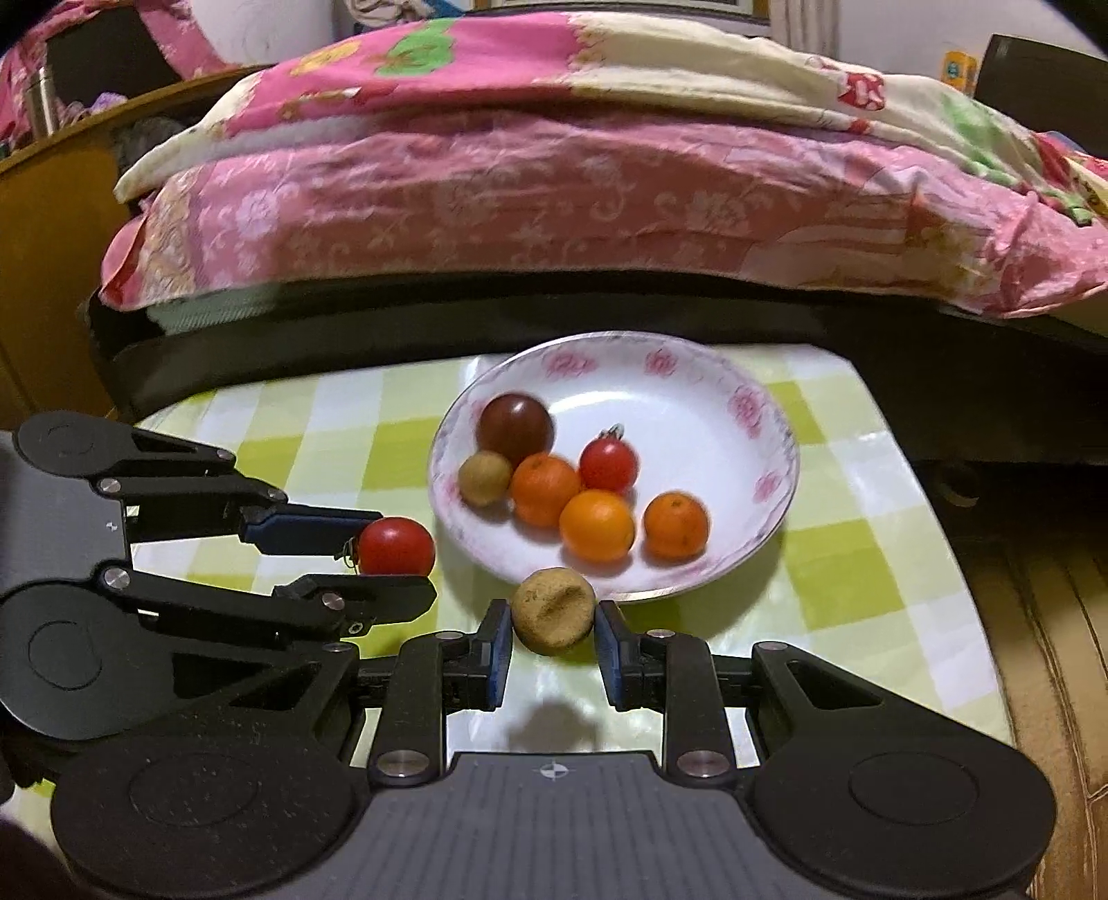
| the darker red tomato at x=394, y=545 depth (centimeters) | 17 |
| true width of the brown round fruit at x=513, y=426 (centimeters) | 4 |
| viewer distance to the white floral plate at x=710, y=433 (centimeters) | 28 |
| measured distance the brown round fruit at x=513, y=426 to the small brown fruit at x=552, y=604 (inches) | 5 |
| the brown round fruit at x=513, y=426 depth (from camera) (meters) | 0.26 |
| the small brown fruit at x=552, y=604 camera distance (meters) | 0.14 |
